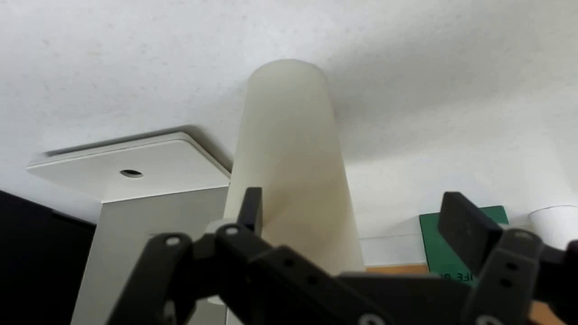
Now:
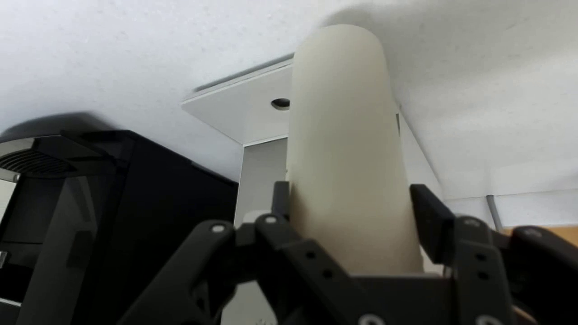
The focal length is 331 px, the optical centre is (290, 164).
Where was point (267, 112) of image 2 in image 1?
[120, 178]
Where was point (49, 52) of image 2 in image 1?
out of view
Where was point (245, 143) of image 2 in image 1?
[103, 200]
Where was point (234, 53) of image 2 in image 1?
[82, 129]
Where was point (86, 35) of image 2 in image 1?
out of view
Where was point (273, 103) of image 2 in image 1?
[125, 172]
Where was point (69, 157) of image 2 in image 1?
out of view
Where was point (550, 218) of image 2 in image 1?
[384, 259]
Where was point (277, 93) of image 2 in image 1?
[126, 165]
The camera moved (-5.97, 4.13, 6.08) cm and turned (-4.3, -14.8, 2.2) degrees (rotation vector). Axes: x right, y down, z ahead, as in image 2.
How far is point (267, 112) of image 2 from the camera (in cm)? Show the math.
Same point in image 1: (120, 178)
Lens distortion: small
Without the rotation = (120, 178) rotated by (4.3, 14.8, -2.2) degrees = (218, 157)
Shift in x = 218 - 267 = -49 px
Pixels from centre = 218 - 290 = -72 px
Depth = (focal length × move right - pixels from centre × move ahead) / shift = (331 × (-5.97) - (-72) × 6.08) / (-49) = (-1976.07 - (-437.76)) / (-49) = -1538.31 / (-49) = 31.4 cm
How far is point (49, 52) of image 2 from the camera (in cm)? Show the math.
Same point in image 1: out of view, so can't triangulate
Estimated depth ≈ 28.6 cm
